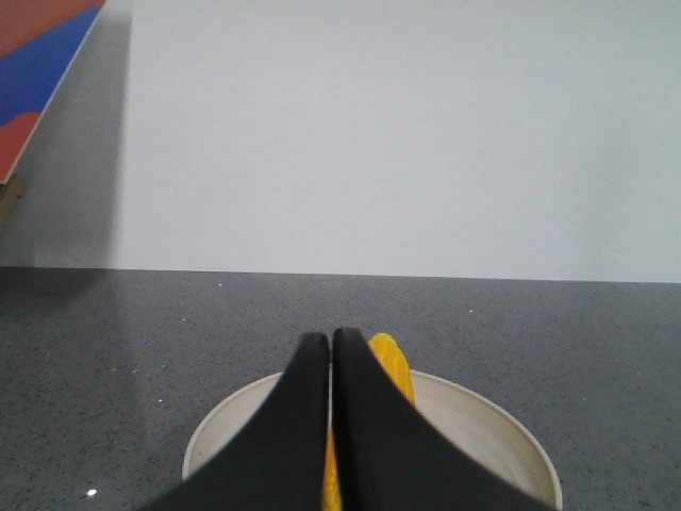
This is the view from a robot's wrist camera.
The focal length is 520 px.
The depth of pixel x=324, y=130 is 25.1 inches.
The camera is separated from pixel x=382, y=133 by 25.2 inches.
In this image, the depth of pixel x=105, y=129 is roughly 24.8 inches.
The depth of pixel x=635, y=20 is 24.2 inches.
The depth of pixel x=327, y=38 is 24.1 inches.
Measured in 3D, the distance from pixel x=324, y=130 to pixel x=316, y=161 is 1.5 inches.
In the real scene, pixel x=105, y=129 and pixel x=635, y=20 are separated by 25.2 inches, point to point.
